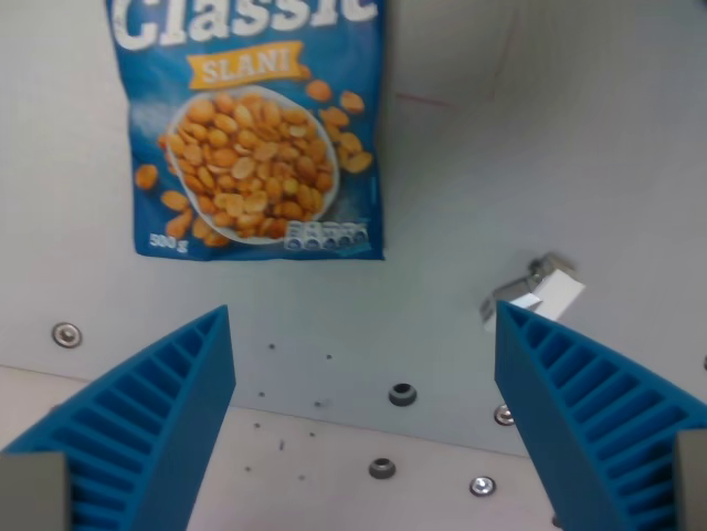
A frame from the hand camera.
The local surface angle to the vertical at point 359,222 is 76°.
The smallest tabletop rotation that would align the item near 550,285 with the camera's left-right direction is 39°.
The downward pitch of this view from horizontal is 66°.
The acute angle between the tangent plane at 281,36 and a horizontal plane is 8°.
